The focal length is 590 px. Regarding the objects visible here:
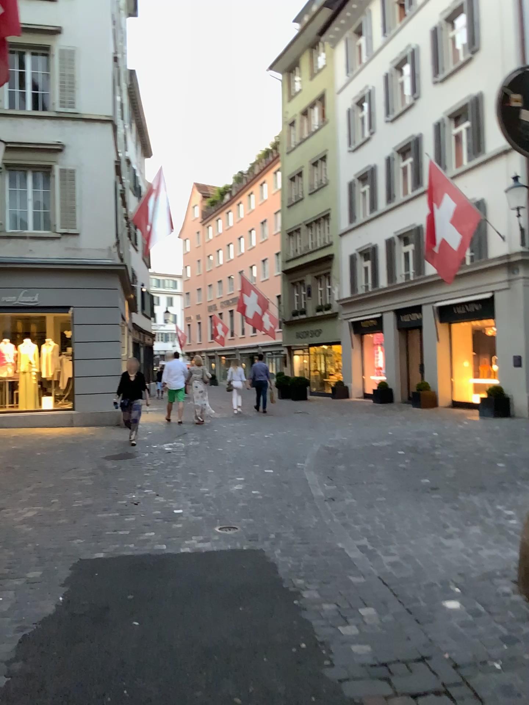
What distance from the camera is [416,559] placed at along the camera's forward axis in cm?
389

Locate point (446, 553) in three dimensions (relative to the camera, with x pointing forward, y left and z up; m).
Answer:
(3.93, -1.23, -1.40)

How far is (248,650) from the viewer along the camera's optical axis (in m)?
2.74

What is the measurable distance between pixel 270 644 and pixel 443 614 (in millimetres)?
962

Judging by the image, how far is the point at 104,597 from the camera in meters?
3.35

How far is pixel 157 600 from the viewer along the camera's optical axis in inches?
130

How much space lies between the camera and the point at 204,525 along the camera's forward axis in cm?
481

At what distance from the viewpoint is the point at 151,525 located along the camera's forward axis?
15.8 ft

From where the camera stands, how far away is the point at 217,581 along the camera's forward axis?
11.8 feet

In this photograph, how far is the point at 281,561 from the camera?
396 centimetres

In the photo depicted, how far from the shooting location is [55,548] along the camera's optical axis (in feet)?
13.9

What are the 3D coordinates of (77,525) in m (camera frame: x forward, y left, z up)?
(4.77, 1.52, -1.48)

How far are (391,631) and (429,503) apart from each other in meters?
2.19

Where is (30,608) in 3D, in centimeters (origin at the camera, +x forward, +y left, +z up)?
(322, 128, -145)
